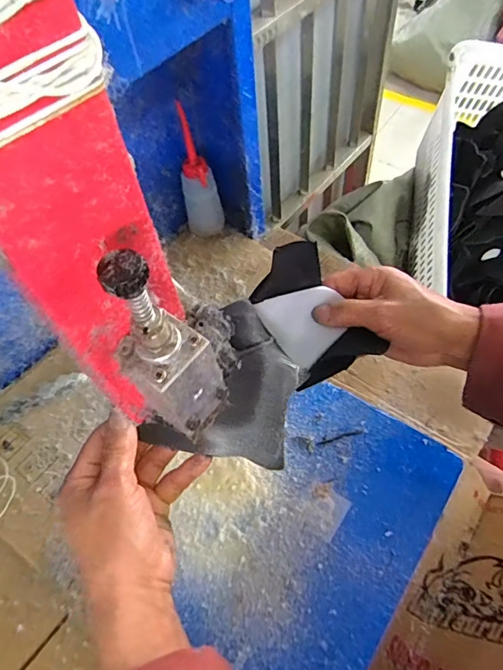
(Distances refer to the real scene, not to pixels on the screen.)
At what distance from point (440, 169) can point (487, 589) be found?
2.025 feet

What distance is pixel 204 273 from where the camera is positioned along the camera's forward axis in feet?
2.180

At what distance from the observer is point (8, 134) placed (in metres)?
0.140

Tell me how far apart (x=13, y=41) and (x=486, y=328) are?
1.160ft

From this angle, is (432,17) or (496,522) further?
(432,17)

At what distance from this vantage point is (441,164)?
2.577 feet

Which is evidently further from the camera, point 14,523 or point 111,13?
point 14,523

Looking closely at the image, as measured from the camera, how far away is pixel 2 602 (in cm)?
45.8

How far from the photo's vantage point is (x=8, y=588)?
1.526 ft

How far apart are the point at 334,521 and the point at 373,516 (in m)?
0.040

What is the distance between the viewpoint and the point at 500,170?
2.722 ft

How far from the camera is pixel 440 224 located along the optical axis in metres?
0.723

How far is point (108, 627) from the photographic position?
27.4 centimetres

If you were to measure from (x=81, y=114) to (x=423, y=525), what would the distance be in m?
0.460

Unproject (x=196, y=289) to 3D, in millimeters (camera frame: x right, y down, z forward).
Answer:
(-75, -62, 649)

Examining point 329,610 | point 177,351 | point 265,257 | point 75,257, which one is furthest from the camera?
point 265,257

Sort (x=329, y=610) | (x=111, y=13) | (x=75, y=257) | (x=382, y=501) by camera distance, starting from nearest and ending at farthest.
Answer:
(x=75, y=257)
(x=111, y=13)
(x=329, y=610)
(x=382, y=501)

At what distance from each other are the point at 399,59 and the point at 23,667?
6.993 ft

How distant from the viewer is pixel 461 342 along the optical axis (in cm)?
37.6

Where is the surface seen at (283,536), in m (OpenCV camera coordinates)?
(0.032, 0.200, 0.471)

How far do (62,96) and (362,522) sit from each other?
449mm

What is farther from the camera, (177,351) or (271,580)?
(271,580)

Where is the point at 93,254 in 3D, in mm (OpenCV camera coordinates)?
(-63, -32, 190)
